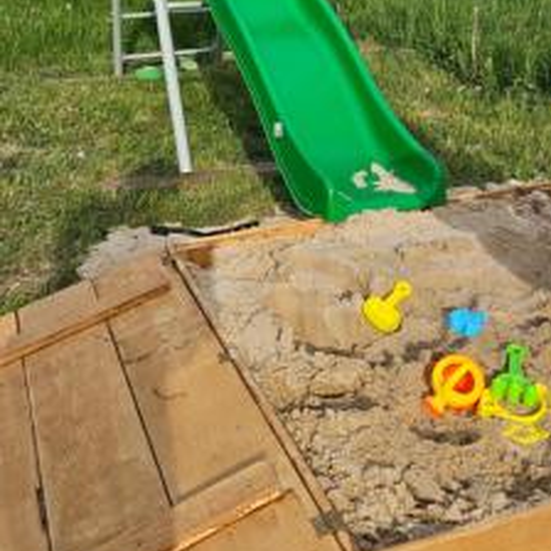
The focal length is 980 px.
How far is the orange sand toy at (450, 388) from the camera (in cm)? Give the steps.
Edges: (454, 352), (454, 413)
Actual size ≈ 15.2 cm
Size in the image = 413 - 352 = 61 px
Depth = focal length · actual size / size in the image = 980 · 15.2 / 61 = 244.2 cm
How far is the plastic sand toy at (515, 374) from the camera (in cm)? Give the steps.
Edges: (514, 343), (514, 407)
Actual size ≈ 16.1 cm
Size in the image = 407 - 343 = 64 px
Depth = focal length · actual size / size in the image = 980 · 16.1 / 64 = 246.5 cm
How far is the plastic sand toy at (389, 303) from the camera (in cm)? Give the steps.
Edges: (395, 282), (394, 333)
Actual size ≈ 14.3 cm
Size in the image = √((395 - 394)² + (333 - 282)²) = 51 px
Depth = focal length · actual size / size in the image = 980 · 14.3 / 51 = 274.8 cm
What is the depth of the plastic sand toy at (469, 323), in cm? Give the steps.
Edges: (445, 322), (487, 322)
Actual size ≈ 11.7 cm
Size in the image = 487 - 445 = 42 px
Depth = focal length · actual size / size in the image = 980 · 11.7 / 42 = 273.0 cm
